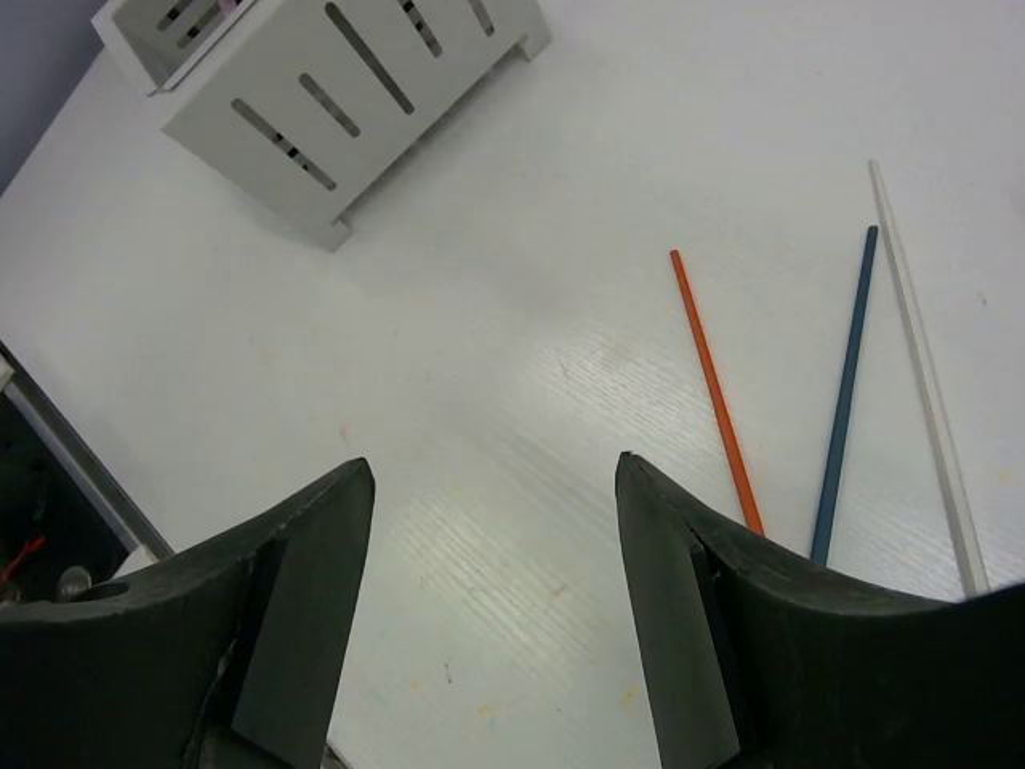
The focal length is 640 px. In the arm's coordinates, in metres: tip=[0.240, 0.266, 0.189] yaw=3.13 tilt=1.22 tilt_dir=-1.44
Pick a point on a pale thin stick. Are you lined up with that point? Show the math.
Pale thin stick: pixel (952, 487)
Going straight down, the gripper lands at: (626, 533)
Error right in the image ≈ 0.132 m
Error up in the image ≈ 0.013 m
Image right, in the arm's axes = (cos(yaw), sin(yaw)) = (cos(3.13), sin(3.13)) = (-1.000, 0.012)
Image up, in the arm's axes = (-sin(yaw), cos(yaw)) = (-0.012, -1.000)
Move = error right × image right + error up × image up = 0.132 × (-1.000, 0.012) + 0.013 × (-0.012, -1.000) = (-0.132, -0.011) m
New position = tip + move = (0.240, 0.266) + (-0.132, -0.011) = (0.108, 0.255) m
Length of the move = √((-0.132)² + (-0.011)²) = 0.132 m
Lined up (within 0.02 m)? 0.132 ≥ 0.02, so no
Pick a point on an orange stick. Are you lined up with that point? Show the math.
Orange stick: pixel (745, 492)
Going straight down, the gripper lands at: (626, 533)
Error right in the image ≈ 0.054 m
Error up in the image ≈ 0.016 m
Image right, in the arm's axes = (cos(yaw), sin(yaw)) = (cos(3.13), sin(3.13)) = (-1.000, 0.012)
Image up, in the arm's axes = (-sin(yaw), cos(yaw)) = (-0.012, -1.000)
Move = error right × image right + error up × image up = 0.054 × (-1.000, 0.012) + 0.016 × (-0.012, -1.000) = (-0.054, -0.015) m
New position = tip + move = (0.240, 0.266) + (-0.054, -0.015) = (0.186, 0.251) m
Length of the move = √((-0.054)² + (-0.015)²) = 0.056 m
Lined up (within 0.02 m)? 0.056 ≥ 0.02, so no
